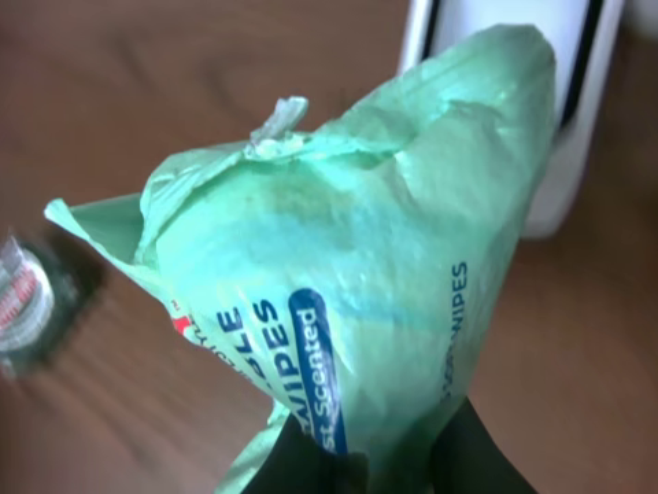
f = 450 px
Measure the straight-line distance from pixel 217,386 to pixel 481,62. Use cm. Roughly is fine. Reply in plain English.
Just about 24 cm.

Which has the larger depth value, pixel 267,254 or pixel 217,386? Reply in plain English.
The more distant is pixel 217,386.

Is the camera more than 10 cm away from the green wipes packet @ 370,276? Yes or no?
No

